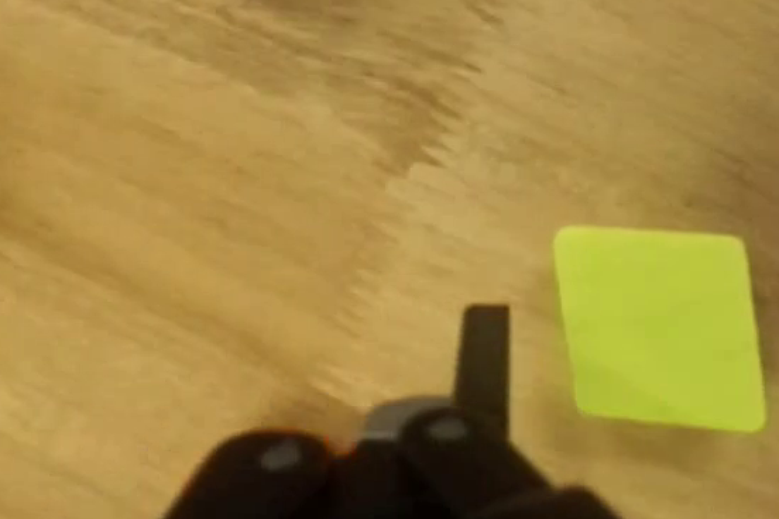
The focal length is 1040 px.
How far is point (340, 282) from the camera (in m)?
0.194
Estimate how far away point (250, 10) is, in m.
0.200
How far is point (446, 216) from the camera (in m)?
0.192
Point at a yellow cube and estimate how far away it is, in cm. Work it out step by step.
Pixel: (663, 329)
Edges: (563, 329), (757, 329)
Size in pixels = 757 − 563 = 194 px
Physical size ≈ 2.8 cm
Depth = focal length × physical size ÷ size in pixels = 1040 × 2.8 ÷ 194 = 15.0 cm
